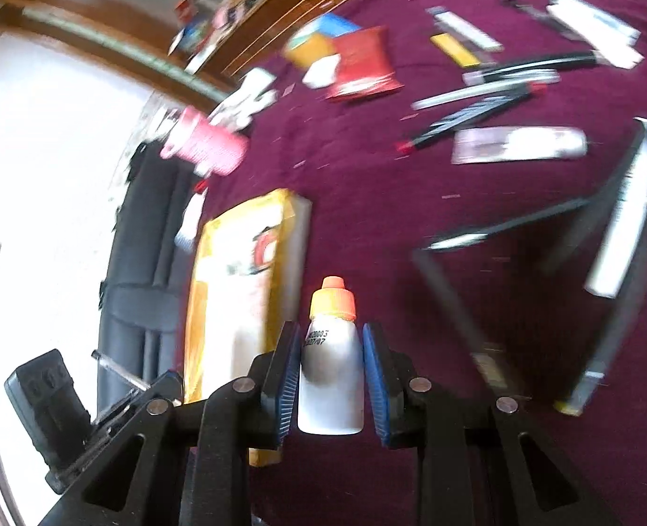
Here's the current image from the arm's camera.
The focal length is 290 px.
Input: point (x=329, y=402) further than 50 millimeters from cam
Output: Yes
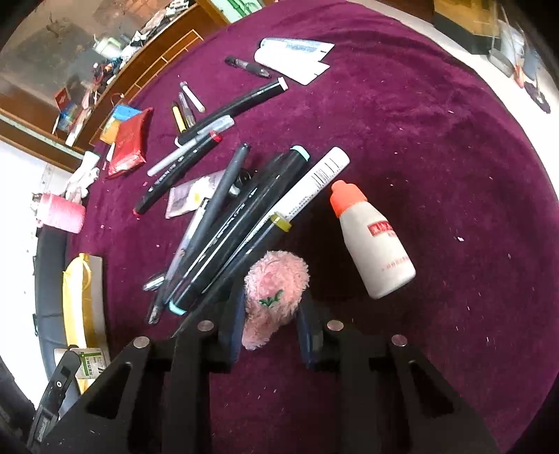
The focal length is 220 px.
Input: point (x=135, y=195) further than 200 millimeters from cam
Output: Yes
